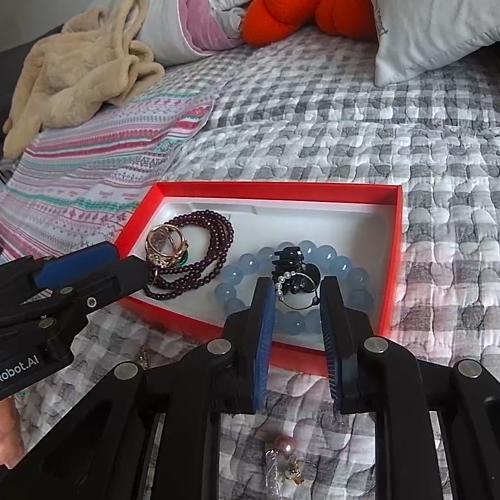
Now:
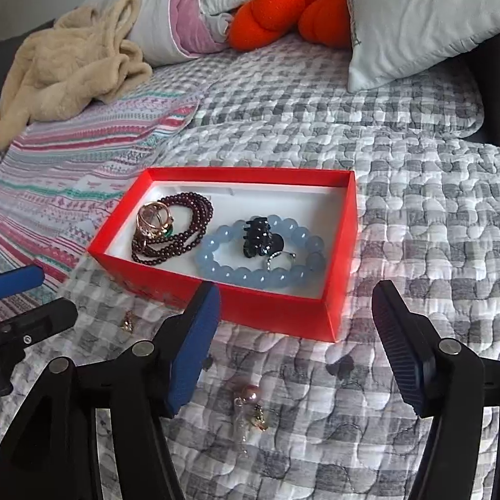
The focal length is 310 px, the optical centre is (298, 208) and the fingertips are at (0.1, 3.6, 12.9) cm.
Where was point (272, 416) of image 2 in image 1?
[308, 468]
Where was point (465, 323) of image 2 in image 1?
out of view
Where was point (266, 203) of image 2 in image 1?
[296, 224]
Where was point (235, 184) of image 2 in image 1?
[259, 201]
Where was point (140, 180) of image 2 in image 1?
[149, 197]
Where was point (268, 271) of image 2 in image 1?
[303, 313]
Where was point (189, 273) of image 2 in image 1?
[206, 312]
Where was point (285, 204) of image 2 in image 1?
[319, 225]
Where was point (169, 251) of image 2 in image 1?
[184, 283]
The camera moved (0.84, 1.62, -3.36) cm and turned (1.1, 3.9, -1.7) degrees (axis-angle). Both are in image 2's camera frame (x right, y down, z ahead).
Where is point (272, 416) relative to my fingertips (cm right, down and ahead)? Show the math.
In image 1: (308, 468)
Lens distortion: too large to triangulate
Estimated depth ~ 14.8 cm
Right of the camera ~ -1.5 cm
Down from the camera ~ 11.9 cm
From the fingertips = (right, down, depth) - fingertips = (-1.5, 11.9, 14.8) - (0.1, 3.6, 12.9) = (-1.6, 8.3, 1.9) cm
Between the fingers? no
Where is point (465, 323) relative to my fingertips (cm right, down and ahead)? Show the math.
In image 1: out of view, so can't triangulate
Estimated depth ~ 16.4 cm
Right of the camera ~ 10.5 cm
Down from the camera ~ 7.3 cm
From the fingertips = (right, down, depth) - fingertips = (10.5, 7.3, 16.4) - (0.1, 3.6, 12.9) = (10.4, 3.7, 3.5) cm
Between the fingers? no
